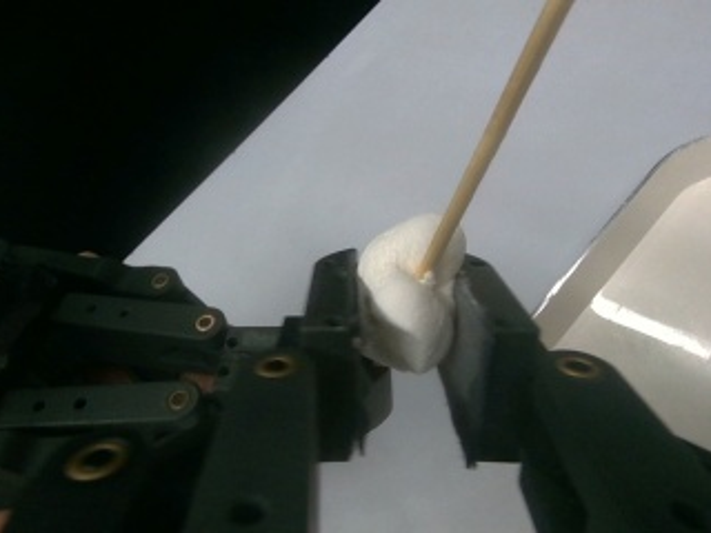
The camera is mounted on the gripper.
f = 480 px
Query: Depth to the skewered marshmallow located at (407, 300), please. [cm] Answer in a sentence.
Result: That's 9.1 cm.
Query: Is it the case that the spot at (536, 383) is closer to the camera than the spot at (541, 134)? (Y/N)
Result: Y.
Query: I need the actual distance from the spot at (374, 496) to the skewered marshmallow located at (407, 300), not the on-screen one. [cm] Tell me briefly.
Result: 14.5 cm
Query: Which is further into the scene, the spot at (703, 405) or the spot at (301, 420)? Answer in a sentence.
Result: The spot at (703, 405) is further away.
